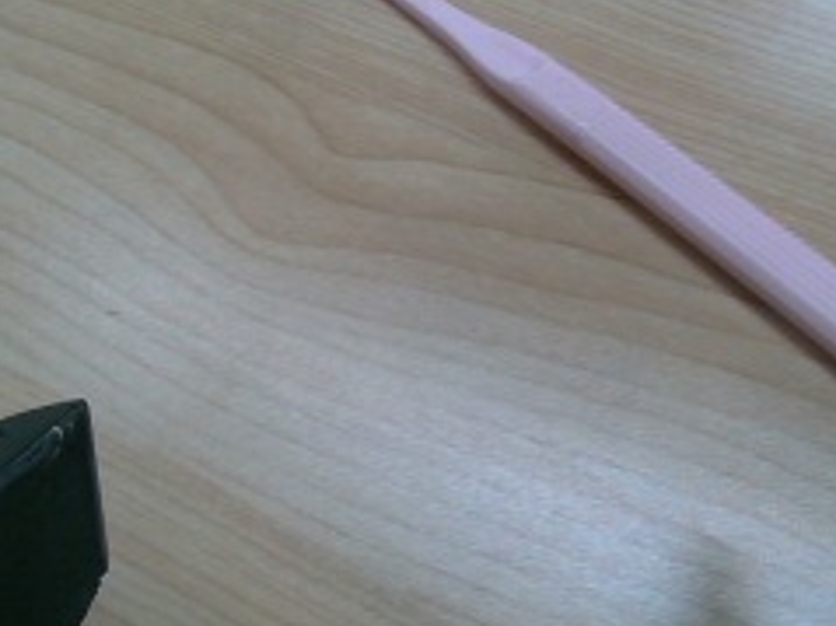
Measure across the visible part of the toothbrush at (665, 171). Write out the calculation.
Actual size ≈ 1.3 cm
Edges: (640, 206), (682, 150)
Size in pixels = √((682 − 640)² + (206 − 150)²) = 70 px
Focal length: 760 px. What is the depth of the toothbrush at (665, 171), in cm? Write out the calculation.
Depth = focal length × actual size / size in pixels = 760 × 1.3 / 70 = 14.1 cm
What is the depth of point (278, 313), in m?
0.15
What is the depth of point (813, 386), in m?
0.13
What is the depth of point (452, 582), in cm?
12.5
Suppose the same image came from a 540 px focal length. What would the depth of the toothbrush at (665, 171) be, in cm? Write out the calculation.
Depth = focal length × actual size / size in pixels = 540 × 1.3 / 70 = 10.0 cm
